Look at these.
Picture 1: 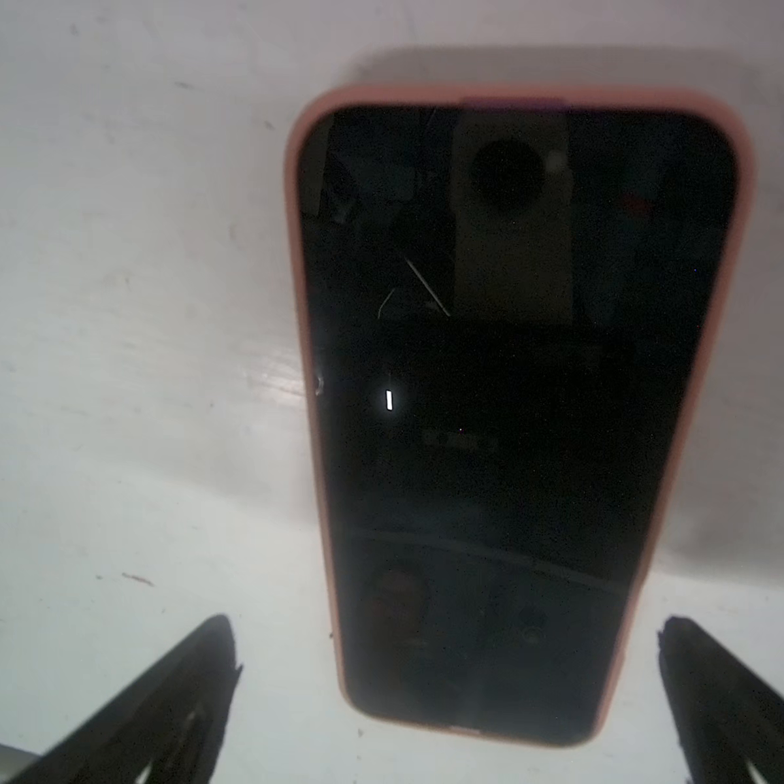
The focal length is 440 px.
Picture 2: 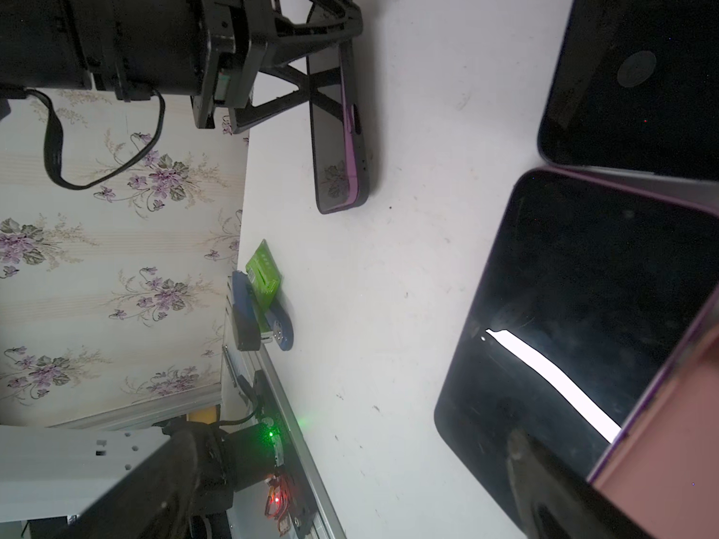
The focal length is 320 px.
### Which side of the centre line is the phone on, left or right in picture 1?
Right

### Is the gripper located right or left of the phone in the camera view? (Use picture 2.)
Left

